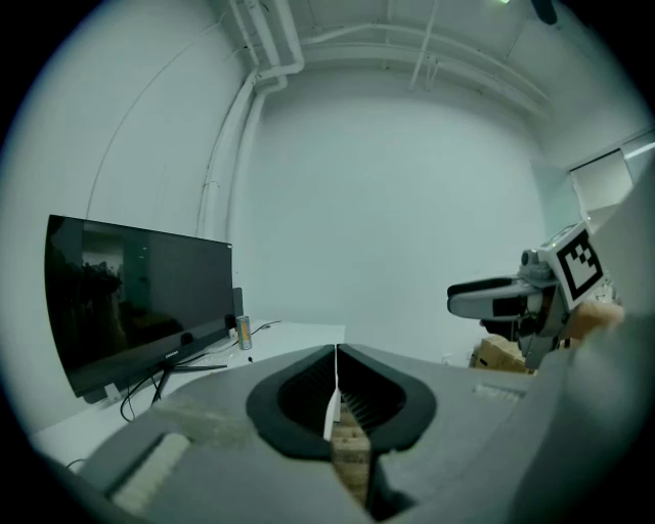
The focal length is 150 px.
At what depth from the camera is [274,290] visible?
3.282 ft

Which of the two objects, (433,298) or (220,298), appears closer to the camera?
(220,298)

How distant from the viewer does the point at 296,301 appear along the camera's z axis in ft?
3.22

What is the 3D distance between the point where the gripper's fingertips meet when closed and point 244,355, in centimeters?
63.9

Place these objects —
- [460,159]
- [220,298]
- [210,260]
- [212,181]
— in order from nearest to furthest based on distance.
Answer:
[210,260] → [220,298] → [212,181] → [460,159]

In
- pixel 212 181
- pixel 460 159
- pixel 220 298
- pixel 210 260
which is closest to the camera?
pixel 210 260

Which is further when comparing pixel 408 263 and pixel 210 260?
pixel 408 263

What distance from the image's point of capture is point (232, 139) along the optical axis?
764 millimetres

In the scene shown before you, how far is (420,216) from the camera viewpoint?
894 mm

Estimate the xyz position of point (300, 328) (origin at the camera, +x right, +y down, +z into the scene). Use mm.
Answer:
(-186, 377, 875)

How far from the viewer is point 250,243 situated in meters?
1.02

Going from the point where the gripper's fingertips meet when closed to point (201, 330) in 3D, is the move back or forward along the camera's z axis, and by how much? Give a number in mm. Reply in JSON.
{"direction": "forward", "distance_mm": 303}

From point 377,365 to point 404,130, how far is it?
4.797 feet

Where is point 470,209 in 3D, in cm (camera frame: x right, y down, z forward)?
(98.4, -39.6, 84.5)

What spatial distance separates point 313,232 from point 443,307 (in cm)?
99.2

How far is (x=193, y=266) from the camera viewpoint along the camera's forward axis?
1.333ft

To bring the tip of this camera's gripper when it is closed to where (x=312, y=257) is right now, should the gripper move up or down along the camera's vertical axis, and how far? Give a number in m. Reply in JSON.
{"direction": "up", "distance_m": 0.101}

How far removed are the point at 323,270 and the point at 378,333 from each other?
531 millimetres

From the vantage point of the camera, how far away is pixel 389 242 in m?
0.92

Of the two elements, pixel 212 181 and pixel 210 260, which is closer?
pixel 210 260

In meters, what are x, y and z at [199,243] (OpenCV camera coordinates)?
(-0.447, -0.074, 0.426)

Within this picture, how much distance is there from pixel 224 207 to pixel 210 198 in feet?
0.68

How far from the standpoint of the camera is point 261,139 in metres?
1.04

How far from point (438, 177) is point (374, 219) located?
0.59 metres

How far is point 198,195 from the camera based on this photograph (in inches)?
23.42

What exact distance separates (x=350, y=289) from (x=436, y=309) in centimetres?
59.2

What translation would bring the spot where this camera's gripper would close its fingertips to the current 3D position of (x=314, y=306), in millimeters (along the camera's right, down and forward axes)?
(-116, 214, 857)
